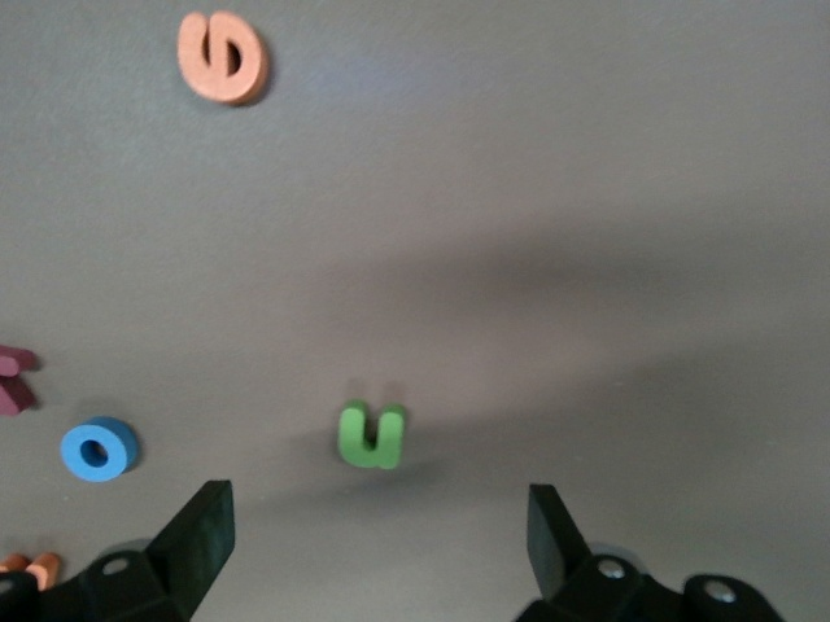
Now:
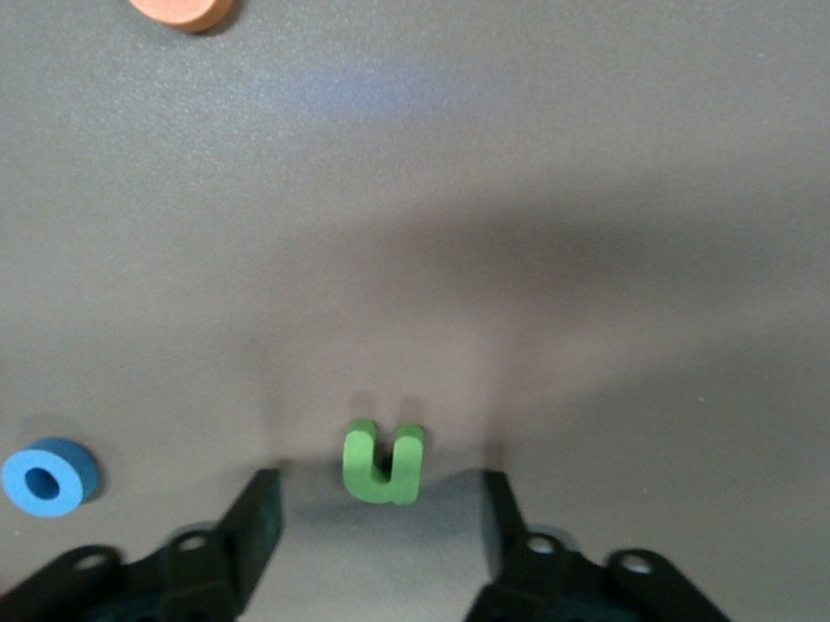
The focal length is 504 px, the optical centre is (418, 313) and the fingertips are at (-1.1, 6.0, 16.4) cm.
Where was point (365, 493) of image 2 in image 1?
[356, 459]
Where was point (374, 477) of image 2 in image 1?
[363, 446]
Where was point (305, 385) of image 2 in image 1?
[309, 372]
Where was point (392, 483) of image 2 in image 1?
[377, 451]
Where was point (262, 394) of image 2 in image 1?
[275, 380]
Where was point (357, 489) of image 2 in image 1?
[349, 455]
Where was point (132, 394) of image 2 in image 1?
[170, 380]
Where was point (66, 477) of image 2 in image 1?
[114, 448]
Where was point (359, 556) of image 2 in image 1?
[350, 513]
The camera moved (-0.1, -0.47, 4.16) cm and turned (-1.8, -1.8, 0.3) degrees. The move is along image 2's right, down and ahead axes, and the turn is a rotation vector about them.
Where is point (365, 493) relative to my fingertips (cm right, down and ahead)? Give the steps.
Match in image 1: (356, 459)
Lens distortion: small
With the camera's turn undone = (356, 459) rotated by (1.8, 1.8, -0.3) degrees = (373, 442)
Parallax in y = 442 − 493 = -51 px
Pixels from centre = 442 − 313 = 129 px
Depth = (focal length × move down − pixels from centre × move ahead) ÷ parallax = (504 × (-0.47) − 129 × 4.16) ÷ (-51) = (-236.88 − 536.64) ÷ (-51) = -773.52 ÷ (-51) = 15.2 cm
Right of the camera = (x − centre x) × depth ÷ focal length = (365 − 418) × 15.2 ÷ 504 = -1.6 cm
Down from the camera = (y − centre y) × depth ÷ focal length = (493 − 313) × 15.2 ÷ 504 = 5.4 cm
From the fingertips = (right, down, depth) − fingertips = (-1.6, 5.4, 15.2) − (-1.1, 6.0, 16.4) = (-0.5, -0.6, -1.2) cm
Would the fingertips close on that exact spot? yes
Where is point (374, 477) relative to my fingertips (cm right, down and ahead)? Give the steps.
Match in image 1: (363, 446)
Lens distortion: small
With the camera's turn undone = (363, 446) rotated by (1.8, 1.8, -0.3) degrees = (380, 429)
Parallax in y = 429 − 477 = -48 px
Pixels from centre = 429 − 313 = 116 px
Depth = (focal length × move down − pixels from centre × move ahead) ÷ parallax = (504 × (-0.47) − 116 × 4.16) ÷ (-48) = (-236.88 − 482.56) ÷ (-48) = -719.44 ÷ (-48) = 15.0 cm
Right of the camera = (x − centre x) × depth ÷ focal length = (374 − 418) × 15.0 ÷ 504 = -1.3 cm
Down from the camera = (y − centre y) × depth ÷ focal length = (477 − 313) × 15.0 ÷ 504 = 4.9 cm
From the fingertips = (right, down, depth) − fingertips = (-1.3, 4.9, 15.0) − (-1.1, 6.0, 16.4) = (-0.2, -1.1, -1.4) cm
Would the fingertips close on that exact spot? maybe
